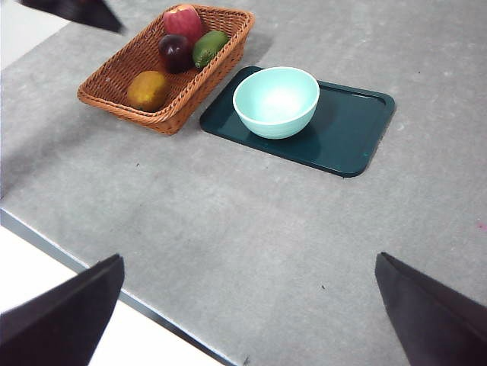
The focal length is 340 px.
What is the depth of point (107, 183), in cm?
50.0
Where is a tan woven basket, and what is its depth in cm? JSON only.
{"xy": [119, 75], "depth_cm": 59.1}
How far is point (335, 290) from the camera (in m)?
0.362
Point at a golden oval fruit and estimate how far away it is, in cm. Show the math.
Location: (147, 90)
Edges: (127, 91), (167, 91)
Span in the image = 167 - 127 = 40 px
Physical span ≈ 6.2 cm
Distance = focal length · physical span / span in the image = 340 · 6.2 / 40 = 52.7 cm
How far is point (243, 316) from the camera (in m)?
0.360
